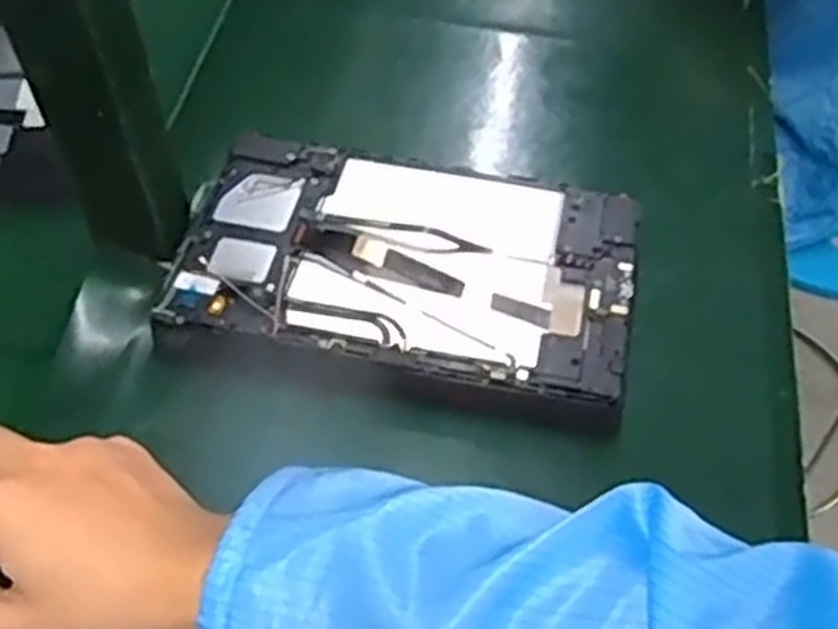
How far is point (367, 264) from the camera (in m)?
0.52
